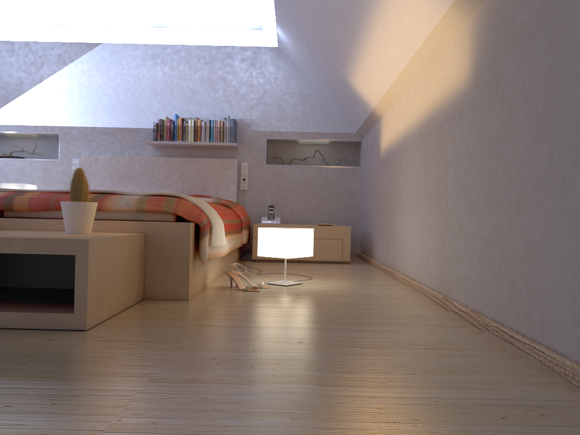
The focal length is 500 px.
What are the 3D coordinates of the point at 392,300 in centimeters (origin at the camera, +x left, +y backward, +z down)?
(-50, -246, 41)

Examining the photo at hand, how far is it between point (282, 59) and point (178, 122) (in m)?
1.29

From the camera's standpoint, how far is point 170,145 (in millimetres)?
5254

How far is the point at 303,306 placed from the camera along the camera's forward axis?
2.23 m

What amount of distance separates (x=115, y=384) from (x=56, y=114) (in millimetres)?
4911

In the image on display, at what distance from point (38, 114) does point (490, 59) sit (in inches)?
193

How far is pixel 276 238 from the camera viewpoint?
2856 mm

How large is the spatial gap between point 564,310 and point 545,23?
819mm

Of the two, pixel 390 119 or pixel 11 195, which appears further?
pixel 390 119

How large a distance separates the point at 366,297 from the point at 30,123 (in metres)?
4.45

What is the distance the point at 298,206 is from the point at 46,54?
10.3 feet

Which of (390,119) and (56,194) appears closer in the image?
(56,194)

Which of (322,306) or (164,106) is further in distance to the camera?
(164,106)

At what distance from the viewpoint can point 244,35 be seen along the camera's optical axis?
5343 mm

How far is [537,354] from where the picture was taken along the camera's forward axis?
1.42 meters

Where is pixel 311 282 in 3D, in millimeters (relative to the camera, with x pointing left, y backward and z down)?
(-133, -3055, 398)

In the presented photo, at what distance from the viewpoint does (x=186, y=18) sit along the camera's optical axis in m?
5.07

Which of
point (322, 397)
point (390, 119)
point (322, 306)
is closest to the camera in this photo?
point (322, 397)

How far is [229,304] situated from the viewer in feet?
7.35

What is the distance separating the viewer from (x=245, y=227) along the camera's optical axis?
4.26 metres

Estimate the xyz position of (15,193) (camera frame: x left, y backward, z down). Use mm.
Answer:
(1355, -2475, -116)

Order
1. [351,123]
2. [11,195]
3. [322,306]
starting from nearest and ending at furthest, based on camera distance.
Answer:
1. [322,306]
2. [11,195]
3. [351,123]

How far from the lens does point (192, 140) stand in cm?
514
